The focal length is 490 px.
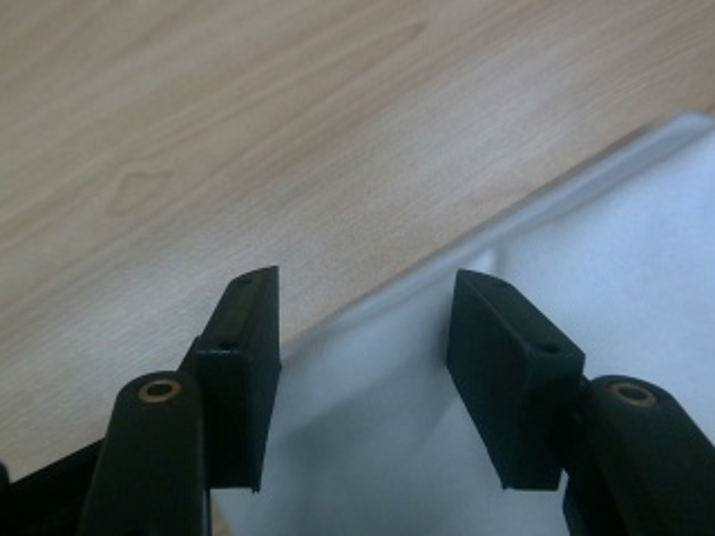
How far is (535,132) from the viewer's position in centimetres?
14.2

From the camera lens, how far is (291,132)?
0.471 feet

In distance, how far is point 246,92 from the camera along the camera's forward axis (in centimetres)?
14.8

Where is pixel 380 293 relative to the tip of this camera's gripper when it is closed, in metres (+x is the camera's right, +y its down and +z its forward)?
(0.005, 0.000, 0.015)

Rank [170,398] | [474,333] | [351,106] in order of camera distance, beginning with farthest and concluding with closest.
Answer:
[351,106]
[474,333]
[170,398]

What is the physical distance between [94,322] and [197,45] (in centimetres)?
9.4

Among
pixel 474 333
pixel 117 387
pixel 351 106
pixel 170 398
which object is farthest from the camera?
pixel 351 106

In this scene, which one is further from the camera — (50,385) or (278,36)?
(278,36)

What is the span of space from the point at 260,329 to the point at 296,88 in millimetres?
95

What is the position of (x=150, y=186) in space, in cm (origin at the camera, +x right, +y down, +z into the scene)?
(-6.1, -2.4, 13.8)

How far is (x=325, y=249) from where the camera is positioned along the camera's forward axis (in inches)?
5.20

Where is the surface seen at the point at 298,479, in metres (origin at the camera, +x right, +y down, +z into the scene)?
(-0.012, 0.042, 0.096)

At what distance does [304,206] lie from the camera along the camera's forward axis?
0.446 feet

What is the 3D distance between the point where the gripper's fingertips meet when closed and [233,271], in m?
0.040

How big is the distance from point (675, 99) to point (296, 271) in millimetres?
119

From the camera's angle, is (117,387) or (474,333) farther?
(117,387)

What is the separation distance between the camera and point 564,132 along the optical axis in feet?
0.466

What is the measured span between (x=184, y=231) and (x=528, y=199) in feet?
0.314

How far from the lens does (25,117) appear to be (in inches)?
5.77

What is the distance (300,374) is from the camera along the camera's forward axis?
103mm

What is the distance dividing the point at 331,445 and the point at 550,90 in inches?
4.66

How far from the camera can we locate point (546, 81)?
0.147m

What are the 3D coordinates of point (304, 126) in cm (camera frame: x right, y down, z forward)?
(-1.6, -4.2, 14.4)

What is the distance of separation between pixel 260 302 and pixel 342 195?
0.061 metres

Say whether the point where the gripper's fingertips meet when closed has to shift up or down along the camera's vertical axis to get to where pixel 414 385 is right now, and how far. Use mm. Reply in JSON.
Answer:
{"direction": "down", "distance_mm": 17}

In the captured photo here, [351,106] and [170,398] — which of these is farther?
[351,106]

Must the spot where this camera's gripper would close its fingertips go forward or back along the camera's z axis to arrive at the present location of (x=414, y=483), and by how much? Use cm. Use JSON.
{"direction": "back", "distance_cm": 1.8}
